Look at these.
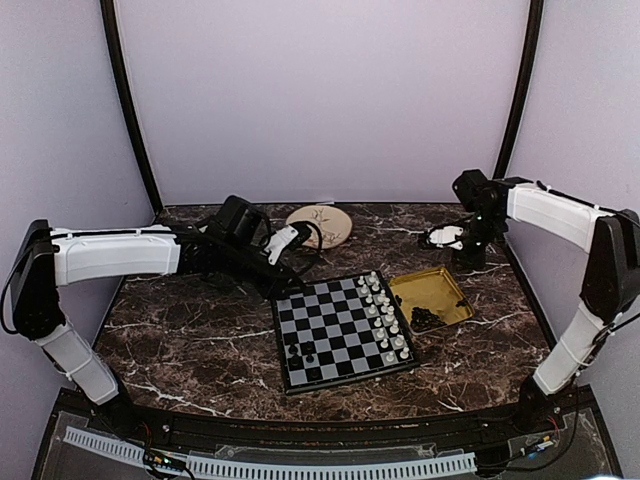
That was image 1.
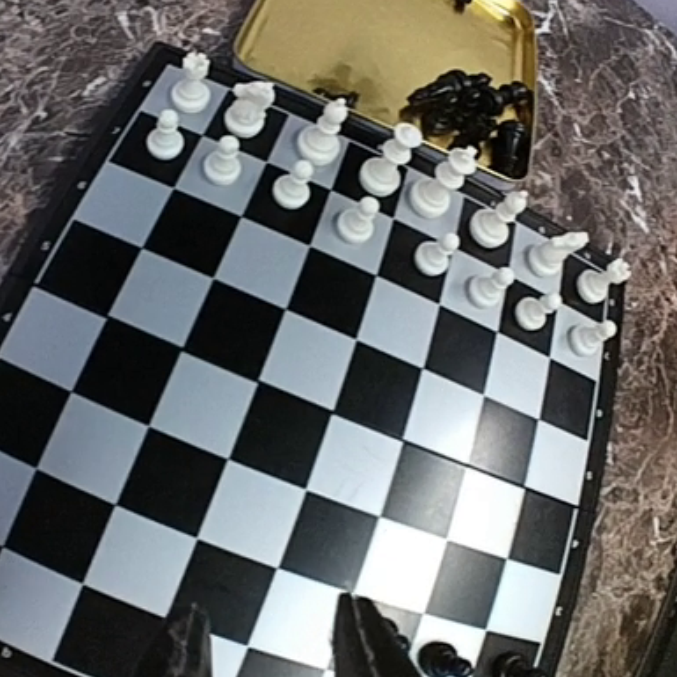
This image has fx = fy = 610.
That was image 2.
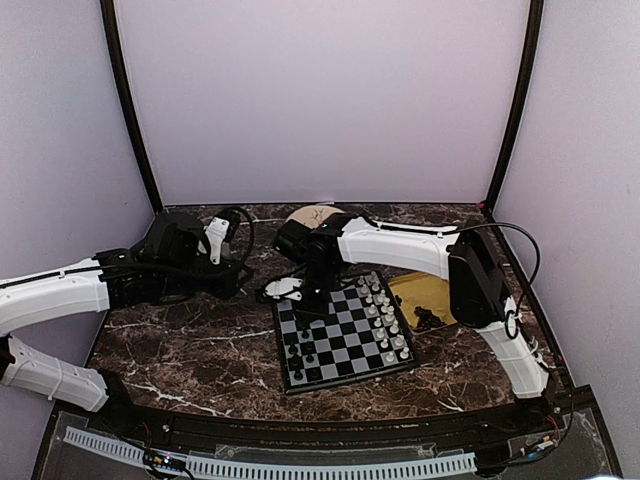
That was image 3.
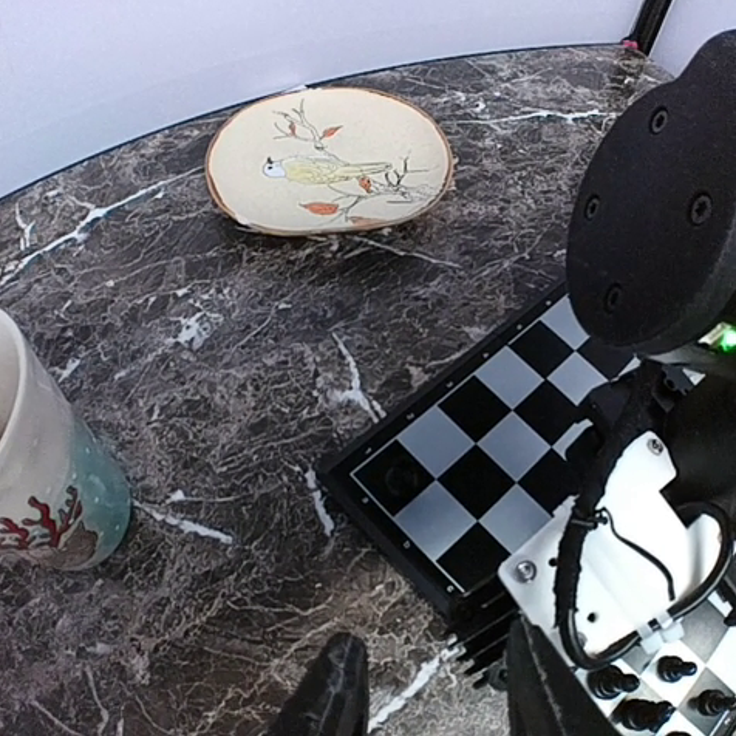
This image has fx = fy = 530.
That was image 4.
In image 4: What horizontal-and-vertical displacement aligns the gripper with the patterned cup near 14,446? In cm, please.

14.5 to the left, 0.4 up

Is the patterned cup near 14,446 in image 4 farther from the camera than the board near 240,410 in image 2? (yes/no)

no

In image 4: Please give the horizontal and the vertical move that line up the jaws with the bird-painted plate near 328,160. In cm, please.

8.5 to the left, 7.9 up

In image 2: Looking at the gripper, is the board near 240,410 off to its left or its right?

left

